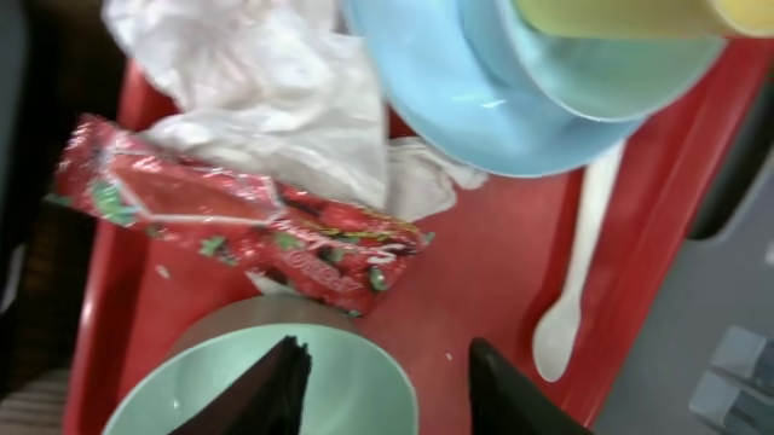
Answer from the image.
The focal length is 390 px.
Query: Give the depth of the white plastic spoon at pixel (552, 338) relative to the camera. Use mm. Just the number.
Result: 237
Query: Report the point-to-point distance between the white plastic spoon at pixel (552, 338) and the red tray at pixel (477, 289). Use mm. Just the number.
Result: 62
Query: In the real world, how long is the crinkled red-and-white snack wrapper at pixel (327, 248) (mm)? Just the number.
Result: 131
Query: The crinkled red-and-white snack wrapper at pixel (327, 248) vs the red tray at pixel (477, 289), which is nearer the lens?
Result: crinkled red-and-white snack wrapper
